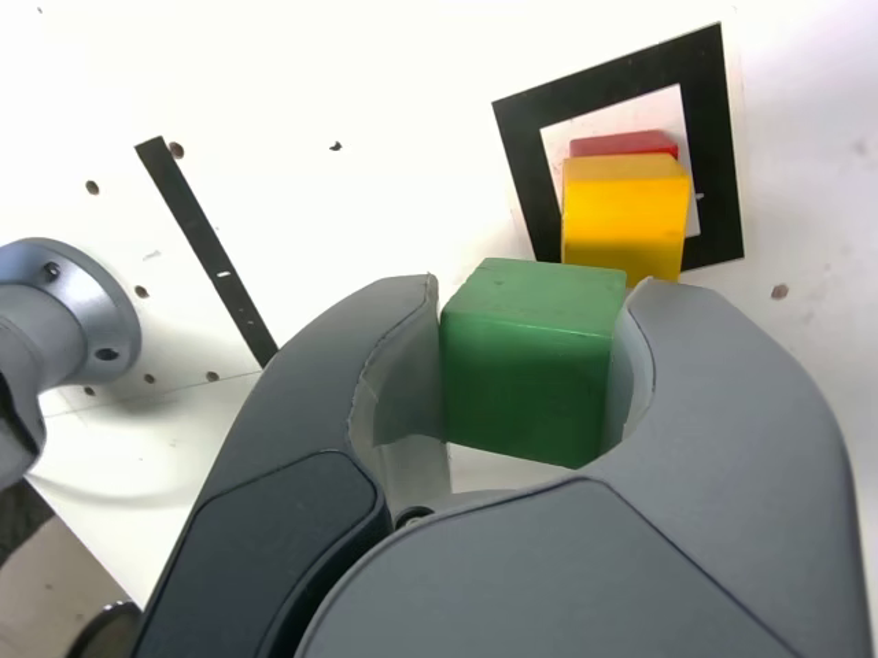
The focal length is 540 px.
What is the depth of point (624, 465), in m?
0.064
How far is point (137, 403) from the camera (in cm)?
38.9
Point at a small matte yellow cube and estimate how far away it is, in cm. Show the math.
Position in the image: (626, 202)
Endpoints: (562, 217), (684, 221)
Size in the image = sqrt((684 - 562)^2 + (221 - 217)^2) = 122 px
Actual size: about 4.0 cm
Depth = focal length * actual size / size in the image = 540 * 4.0 / 122 = 17.7 cm
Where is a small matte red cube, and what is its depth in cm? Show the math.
Position in the image: (645, 140)
Endpoints: (570, 143), (677, 144)
Size in the image = sqrt((677 - 570)^2 + (144 - 143)^2) = 107 px
Actual size: about 4.7 cm
Depth = focal length * actual size / size in the image = 540 * 4.7 / 107 = 23.7 cm
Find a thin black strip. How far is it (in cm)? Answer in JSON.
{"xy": [157, 158], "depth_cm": 29.1}
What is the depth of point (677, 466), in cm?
6.3
